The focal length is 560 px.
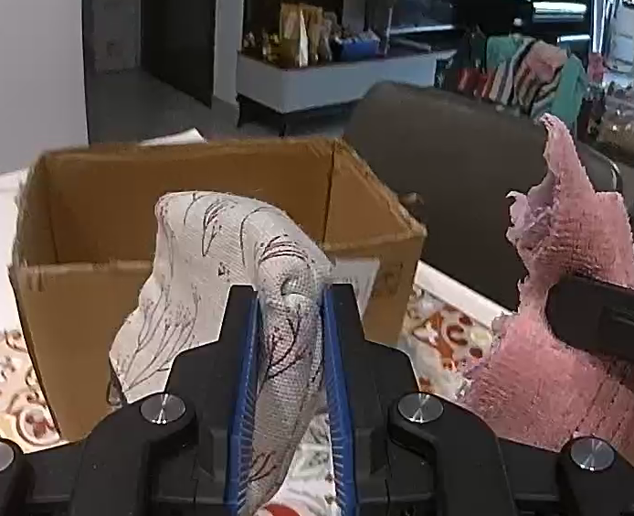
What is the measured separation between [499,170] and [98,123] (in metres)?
2.608

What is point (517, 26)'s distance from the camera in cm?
343.6

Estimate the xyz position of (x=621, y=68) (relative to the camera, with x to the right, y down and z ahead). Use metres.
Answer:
(3.073, -1.751, 4.780)

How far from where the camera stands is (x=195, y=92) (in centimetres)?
316.7

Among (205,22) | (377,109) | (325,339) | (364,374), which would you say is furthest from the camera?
(205,22)

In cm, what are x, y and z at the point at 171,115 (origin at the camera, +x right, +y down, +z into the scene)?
(-79.4, -76.0, 291.5)

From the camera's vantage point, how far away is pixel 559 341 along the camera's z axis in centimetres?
14.6

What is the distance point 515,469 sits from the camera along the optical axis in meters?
0.079

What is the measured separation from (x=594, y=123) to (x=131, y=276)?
2.108 m

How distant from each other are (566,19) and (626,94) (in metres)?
2.209

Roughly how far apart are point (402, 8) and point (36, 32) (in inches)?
95.52

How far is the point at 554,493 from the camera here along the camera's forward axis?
0.073 metres

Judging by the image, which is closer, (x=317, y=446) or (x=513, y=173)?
(x=317, y=446)

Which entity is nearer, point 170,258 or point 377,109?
point 170,258

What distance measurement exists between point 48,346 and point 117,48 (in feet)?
11.979

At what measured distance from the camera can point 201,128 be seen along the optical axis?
9.205ft

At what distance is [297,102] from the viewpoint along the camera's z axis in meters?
2.542

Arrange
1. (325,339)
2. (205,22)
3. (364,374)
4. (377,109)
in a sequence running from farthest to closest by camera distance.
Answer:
(205,22)
(377,109)
(325,339)
(364,374)

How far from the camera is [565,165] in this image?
0.465 feet

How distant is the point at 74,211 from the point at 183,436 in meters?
0.360

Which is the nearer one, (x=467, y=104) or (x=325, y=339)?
(x=325, y=339)

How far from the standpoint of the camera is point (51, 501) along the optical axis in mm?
69

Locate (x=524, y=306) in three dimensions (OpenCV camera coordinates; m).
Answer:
(0.060, 0.016, 0.157)
